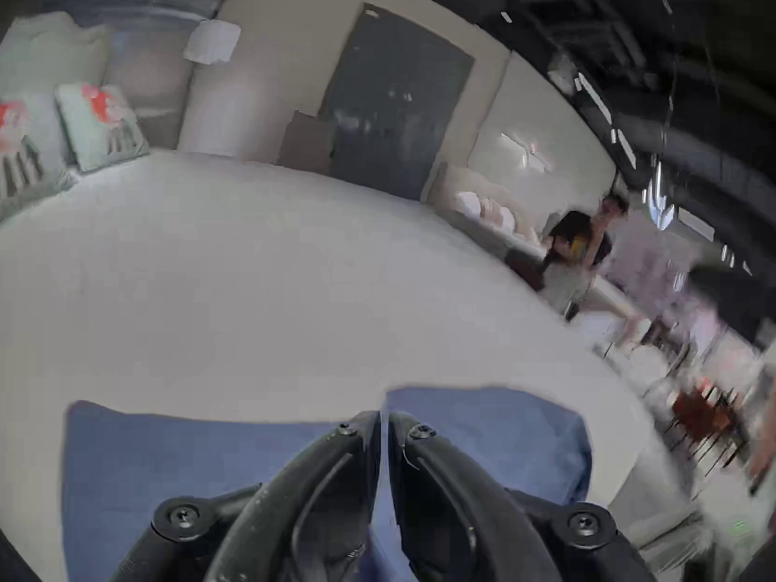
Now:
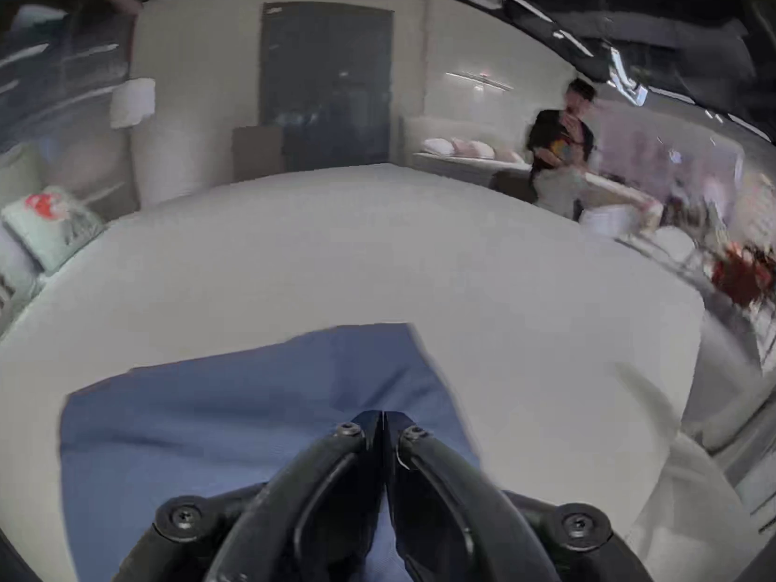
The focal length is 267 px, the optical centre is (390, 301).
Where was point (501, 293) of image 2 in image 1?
[514, 378]
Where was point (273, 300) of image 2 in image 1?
[350, 328]
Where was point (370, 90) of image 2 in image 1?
[428, 127]
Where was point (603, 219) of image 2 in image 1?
[592, 324]
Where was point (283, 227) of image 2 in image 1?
[344, 249]
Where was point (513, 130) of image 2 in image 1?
[540, 209]
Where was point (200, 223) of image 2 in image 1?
[258, 205]
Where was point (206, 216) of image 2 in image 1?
[263, 199]
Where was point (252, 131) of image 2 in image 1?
[309, 120]
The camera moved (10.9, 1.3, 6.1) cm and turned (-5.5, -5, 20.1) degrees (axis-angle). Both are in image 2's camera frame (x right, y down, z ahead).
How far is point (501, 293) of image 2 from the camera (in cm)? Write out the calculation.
Match in image 1: (514, 378)
Lens distortion: too large to triangulate
Depth ≈ 28.0 cm
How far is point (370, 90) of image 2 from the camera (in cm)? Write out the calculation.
Match in image 1: (428, 127)
Lens distortion: too large to triangulate
Depth ≈ 231.3 cm
